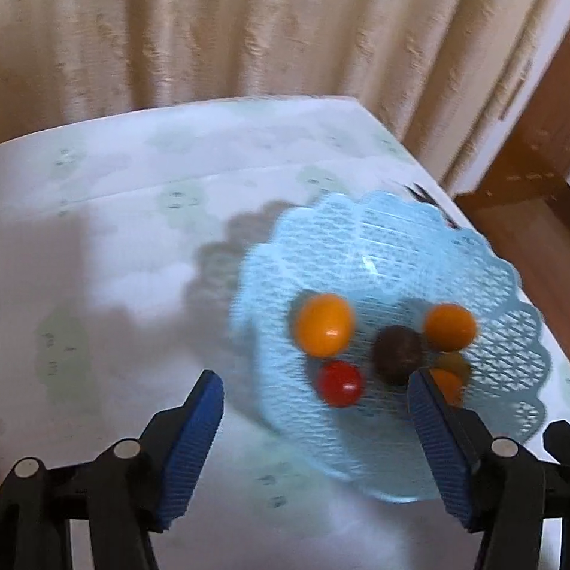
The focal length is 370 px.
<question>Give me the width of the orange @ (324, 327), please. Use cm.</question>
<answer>3.6</answer>
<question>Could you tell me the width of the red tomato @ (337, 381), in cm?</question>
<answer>2.8</answer>
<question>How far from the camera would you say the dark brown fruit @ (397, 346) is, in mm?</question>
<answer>229</answer>
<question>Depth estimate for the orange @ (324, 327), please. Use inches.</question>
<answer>8.7</answer>
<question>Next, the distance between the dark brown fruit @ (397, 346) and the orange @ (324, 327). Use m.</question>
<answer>0.049</answer>
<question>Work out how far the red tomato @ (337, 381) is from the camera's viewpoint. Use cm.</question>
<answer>21.1</answer>
